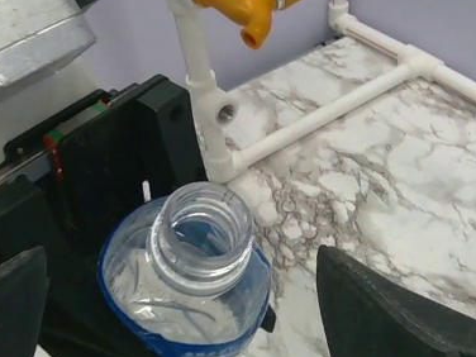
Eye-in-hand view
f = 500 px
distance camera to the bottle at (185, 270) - 14cm
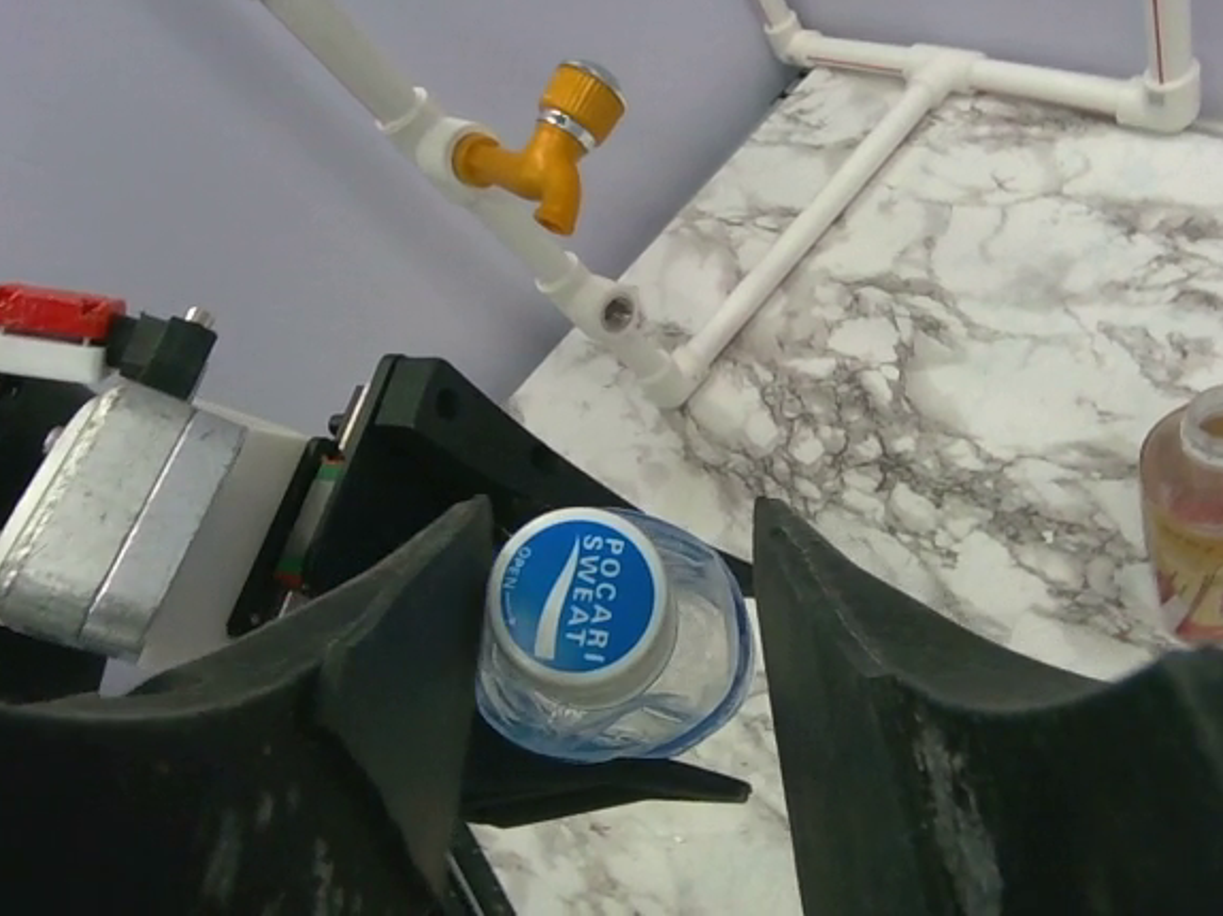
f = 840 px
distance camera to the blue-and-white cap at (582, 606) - 13cm
